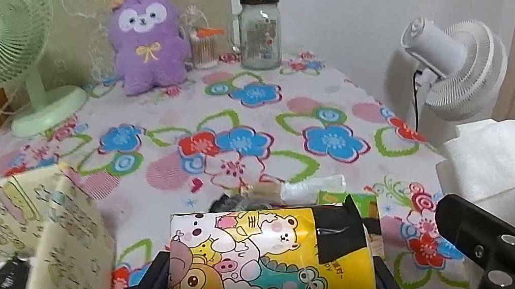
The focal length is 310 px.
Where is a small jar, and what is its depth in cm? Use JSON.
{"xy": [259, 19], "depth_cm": 51.2}
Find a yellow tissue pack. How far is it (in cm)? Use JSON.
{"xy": [282, 273], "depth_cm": 9.9}
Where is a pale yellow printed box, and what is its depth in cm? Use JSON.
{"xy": [39, 211], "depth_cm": 20.7}
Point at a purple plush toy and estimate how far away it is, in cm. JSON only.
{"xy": [152, 51], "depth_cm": 49.3}
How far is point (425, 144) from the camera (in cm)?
37.3
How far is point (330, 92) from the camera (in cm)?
49.3
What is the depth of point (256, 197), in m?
0.28
